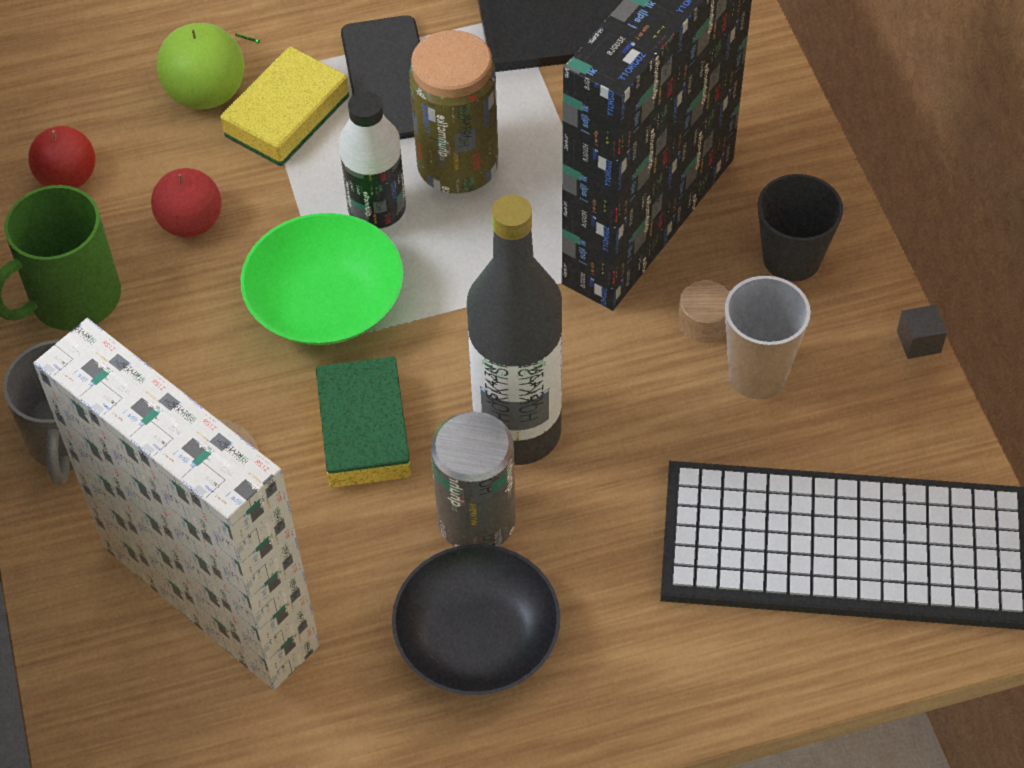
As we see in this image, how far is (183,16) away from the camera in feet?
6.624

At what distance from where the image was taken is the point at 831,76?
2.284m

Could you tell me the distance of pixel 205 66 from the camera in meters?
1.889

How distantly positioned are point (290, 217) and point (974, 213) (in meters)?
0.672

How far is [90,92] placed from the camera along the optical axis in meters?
1.964

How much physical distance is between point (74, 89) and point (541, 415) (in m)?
0.633

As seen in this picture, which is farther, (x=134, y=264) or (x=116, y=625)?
(x=134, y=264)

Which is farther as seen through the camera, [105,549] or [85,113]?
[85,113]

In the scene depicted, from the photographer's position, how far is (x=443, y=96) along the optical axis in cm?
176.9

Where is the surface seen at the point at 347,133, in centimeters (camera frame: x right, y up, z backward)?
(-14.5, 22.1, -176.1)

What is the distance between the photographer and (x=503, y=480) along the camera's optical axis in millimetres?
1589

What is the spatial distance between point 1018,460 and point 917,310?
0.328 meters

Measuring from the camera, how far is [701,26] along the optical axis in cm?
164.6

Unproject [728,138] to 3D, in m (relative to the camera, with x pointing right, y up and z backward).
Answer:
(0.201, 0.228, -1.855)

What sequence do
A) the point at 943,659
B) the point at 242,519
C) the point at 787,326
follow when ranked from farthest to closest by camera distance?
the point at 787,326, the point at 943,659, the point at 242,519

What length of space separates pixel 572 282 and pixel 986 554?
0.441 metres

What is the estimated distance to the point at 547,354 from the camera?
5.232 feet
